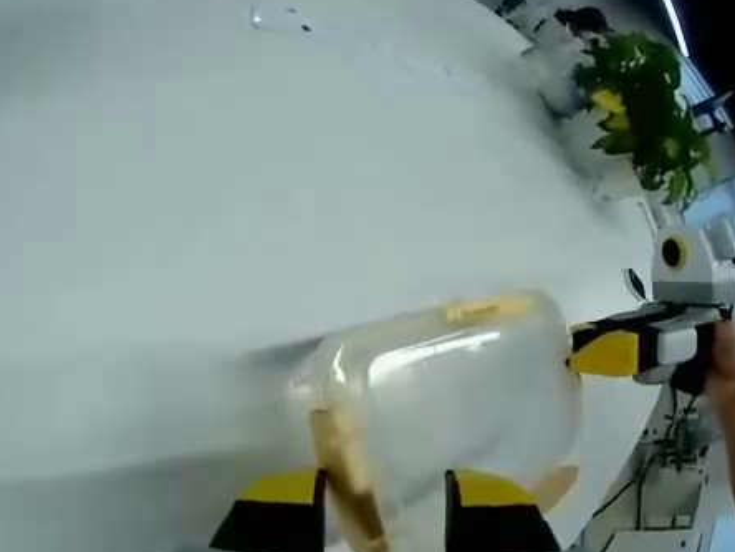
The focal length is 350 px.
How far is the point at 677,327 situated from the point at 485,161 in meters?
0.260

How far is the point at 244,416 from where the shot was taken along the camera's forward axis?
15.2cm

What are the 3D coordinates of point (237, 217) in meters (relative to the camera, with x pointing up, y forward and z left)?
(0.033, 0.184, 0.073)

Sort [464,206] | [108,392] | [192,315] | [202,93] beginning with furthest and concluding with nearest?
[464,206] > [202,93] > [192,315] > [108,392]

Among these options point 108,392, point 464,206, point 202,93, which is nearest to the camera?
point 108,392

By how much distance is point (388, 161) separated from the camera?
0.265m

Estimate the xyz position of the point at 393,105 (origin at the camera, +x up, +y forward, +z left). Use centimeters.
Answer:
(15.9, 29.6, -2.1)

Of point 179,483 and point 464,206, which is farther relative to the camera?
point 464,206

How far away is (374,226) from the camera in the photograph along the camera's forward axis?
235 mm

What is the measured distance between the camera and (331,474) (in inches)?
4.03

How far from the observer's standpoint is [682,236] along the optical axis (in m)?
0.180

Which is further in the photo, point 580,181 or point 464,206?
point 580,181

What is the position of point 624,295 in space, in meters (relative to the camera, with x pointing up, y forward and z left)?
(-0.026, 0.525, -0.480)

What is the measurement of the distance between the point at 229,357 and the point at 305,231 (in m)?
0.086

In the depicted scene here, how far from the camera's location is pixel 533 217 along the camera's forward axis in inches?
14.78

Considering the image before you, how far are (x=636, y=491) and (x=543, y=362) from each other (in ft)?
9.619

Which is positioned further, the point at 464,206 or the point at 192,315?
the point at 464,206

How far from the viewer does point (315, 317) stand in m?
0.191

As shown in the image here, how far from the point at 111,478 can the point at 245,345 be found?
0.098m

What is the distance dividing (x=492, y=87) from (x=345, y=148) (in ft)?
1.180

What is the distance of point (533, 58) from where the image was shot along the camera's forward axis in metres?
0.658

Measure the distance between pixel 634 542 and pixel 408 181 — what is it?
9.217ft

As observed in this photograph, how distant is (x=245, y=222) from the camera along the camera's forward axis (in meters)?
0.186
